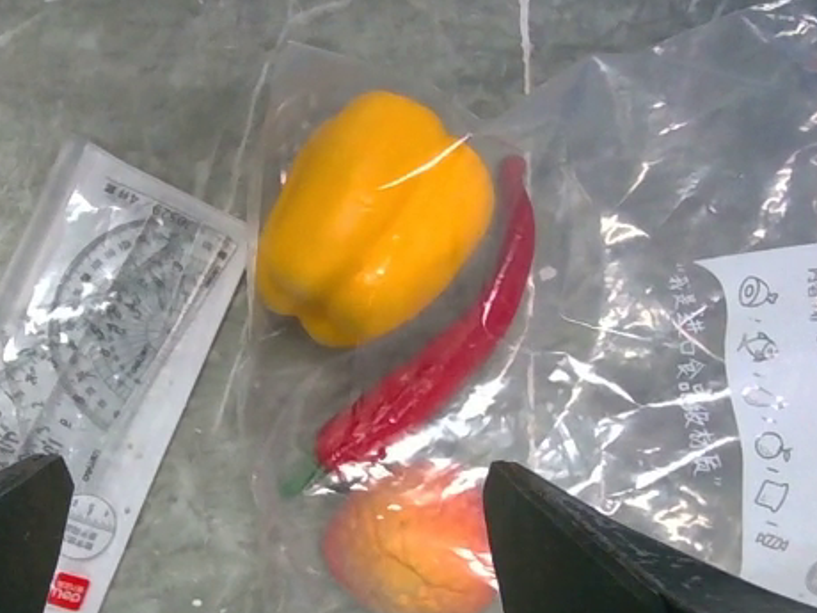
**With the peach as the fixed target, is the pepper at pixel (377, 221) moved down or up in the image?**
down

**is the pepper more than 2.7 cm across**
yes

